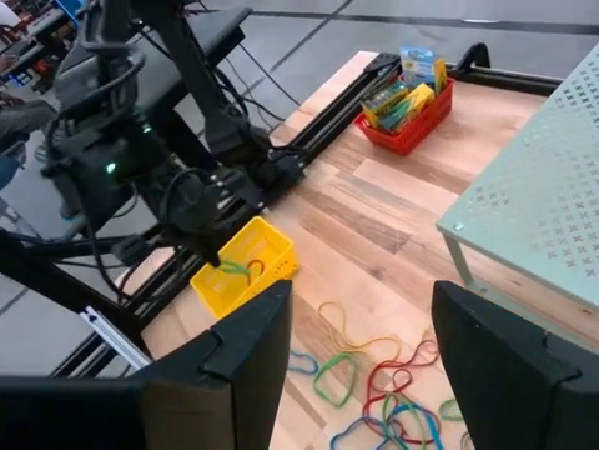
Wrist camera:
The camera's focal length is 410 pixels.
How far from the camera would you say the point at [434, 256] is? Around 0.538m
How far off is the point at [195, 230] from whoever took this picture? Around 0.495m
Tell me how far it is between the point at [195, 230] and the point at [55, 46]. Around 3.641m
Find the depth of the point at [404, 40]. Around 2.668m
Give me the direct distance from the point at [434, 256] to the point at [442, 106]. Around 0.283m
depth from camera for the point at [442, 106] Around 0.671m
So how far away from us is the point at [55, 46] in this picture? Around 3.321m
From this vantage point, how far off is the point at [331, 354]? Around 0.524m
